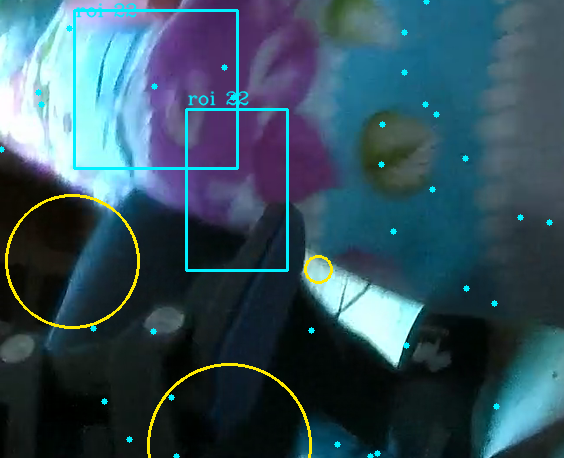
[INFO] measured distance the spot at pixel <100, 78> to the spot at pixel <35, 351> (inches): 10.2
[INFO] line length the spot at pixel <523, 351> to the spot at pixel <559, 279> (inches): 21.3
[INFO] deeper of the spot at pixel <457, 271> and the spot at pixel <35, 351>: spot at pixel <457, 271>
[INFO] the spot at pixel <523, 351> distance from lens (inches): 23.7
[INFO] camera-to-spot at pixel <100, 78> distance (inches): 12.2
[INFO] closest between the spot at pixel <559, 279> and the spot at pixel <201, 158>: spot at pixel <559, 279>
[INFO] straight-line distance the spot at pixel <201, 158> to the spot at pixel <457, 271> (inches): 5.2
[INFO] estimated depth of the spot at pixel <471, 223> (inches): 5.6
